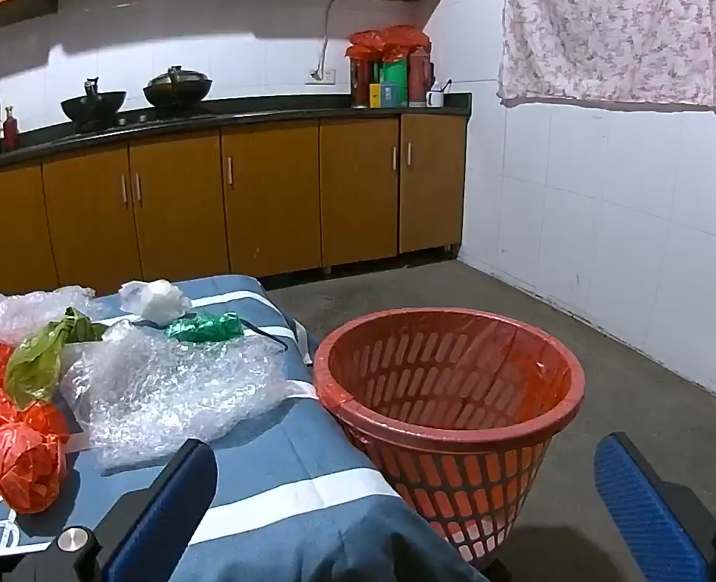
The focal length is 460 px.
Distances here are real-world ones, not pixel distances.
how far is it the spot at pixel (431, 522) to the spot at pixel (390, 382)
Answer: It comes to 21.8 centimetres.
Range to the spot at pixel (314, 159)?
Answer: Depth: 189.3 centimetres.
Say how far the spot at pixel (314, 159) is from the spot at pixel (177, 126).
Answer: Around 60.2 centimetres, point to point.
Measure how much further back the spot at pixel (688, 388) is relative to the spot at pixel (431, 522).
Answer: Close to 74.9 centimetres.
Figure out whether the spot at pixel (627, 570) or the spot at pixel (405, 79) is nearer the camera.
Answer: The spot at pixel (627, 570) is in front.
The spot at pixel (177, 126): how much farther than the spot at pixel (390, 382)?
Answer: Looks like 102.7 centimetres.
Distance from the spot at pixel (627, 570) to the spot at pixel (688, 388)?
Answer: I'd say 78.6 centimetres.
